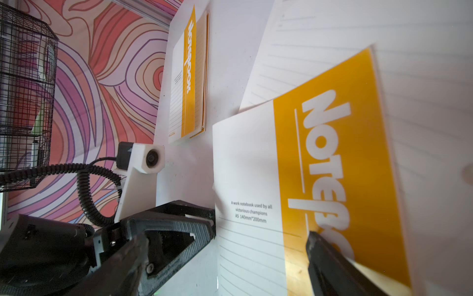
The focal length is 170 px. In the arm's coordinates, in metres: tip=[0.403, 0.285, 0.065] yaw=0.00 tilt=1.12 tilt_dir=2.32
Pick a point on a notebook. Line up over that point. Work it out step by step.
Notebook: at (304, 174)
Spot straight below the gripper: (281, 232)
Gap right in the picture ≈ 0.024 m
Gap up in the picture ≈ 0.037 m
Picture right, in the arm's axes = (cos(yaw), sin(yaw)) = (cos(0.00), sin(0.00)) = (1.000, 0.000)
Picture up, in the arm's axes = (-sin(yaw), cos(yaw)) = (0.000, 1.000)
Move = gap right × picture right + gap up × picture up = 0.024 × (1.000, 0.000) + 0.037 × (0.000, 1.000) = (0.024, 0.037) m
New position = tip + move = (0.403, 0.285) + (0.024, 0.037) = (0.427, 0.322) m
Distance to move = √(0.024² + 0.037²) = 0.044 m
Lined up before moving (within 0.02 m)? 0.044 ≥ 0.02, so no
